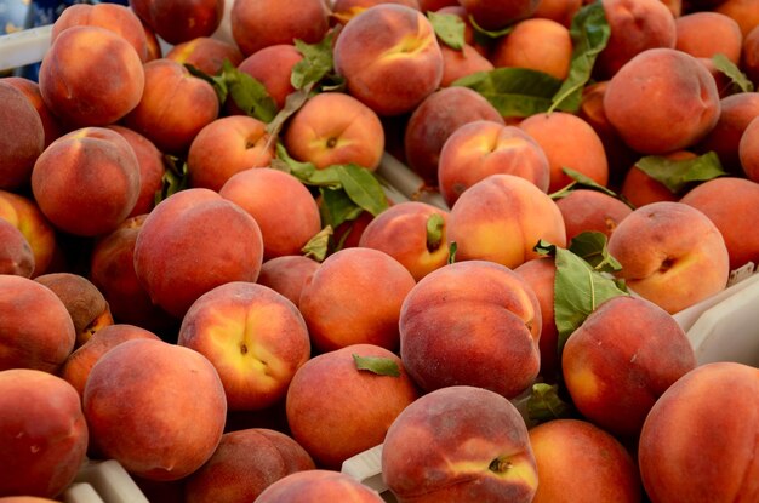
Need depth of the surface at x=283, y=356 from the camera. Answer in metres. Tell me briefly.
In camera coordinates, the surface at x=283, y=356 has a depth of 0.723 metres.

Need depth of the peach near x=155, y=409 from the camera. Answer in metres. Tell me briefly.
In camera coordinates, the peach near x=155, y=409 has a depth of 0.645 metres.

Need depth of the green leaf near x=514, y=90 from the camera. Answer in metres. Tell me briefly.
In camera coordinates, the green leaf near x=514, y=90 has a depth of 1.013 metres.

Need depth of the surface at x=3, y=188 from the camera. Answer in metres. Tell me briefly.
In camera coordinates, the surface at x=3, y=188 has a depth of 0.815 metres.

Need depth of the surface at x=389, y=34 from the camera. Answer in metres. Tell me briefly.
In camera coordinates, the surface at x=389, y=34 has a depth of 0.938 metres.

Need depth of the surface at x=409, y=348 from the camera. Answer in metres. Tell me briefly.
In camera coordinates, the surface at x=409, y=348 has a depth of 0.698 metres.

